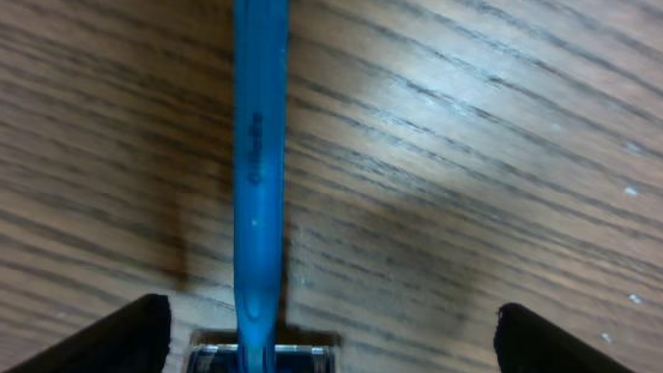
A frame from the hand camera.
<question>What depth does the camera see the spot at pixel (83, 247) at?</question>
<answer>10 centimeters.</answer>
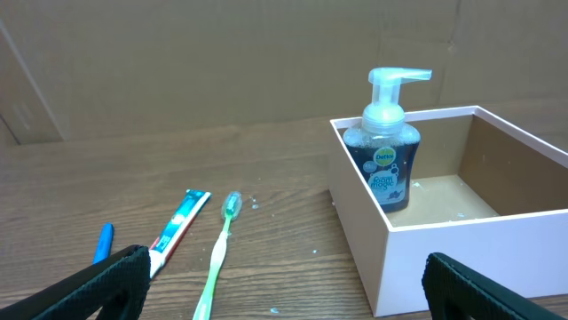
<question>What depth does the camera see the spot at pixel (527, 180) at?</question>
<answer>30 centimeters.</answer>
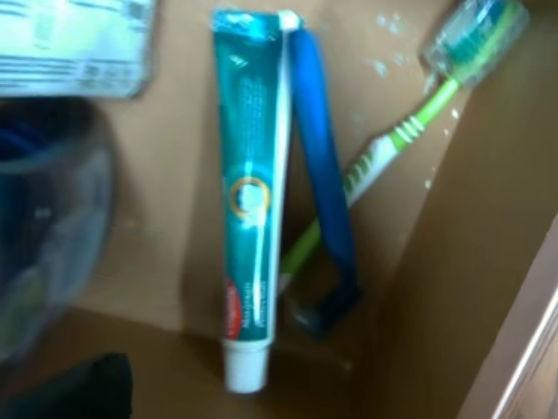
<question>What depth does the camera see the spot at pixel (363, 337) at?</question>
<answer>23 centimeters.</answer>
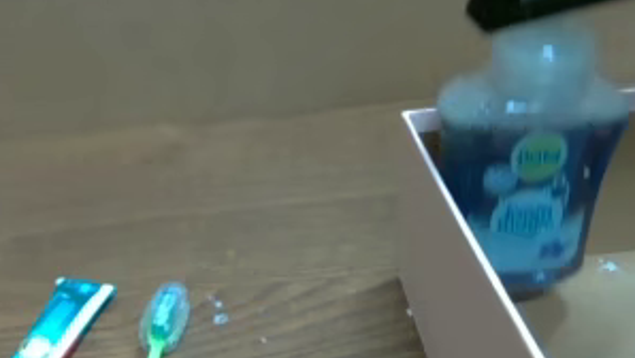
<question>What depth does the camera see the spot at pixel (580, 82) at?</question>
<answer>30 centimeters.</answer>
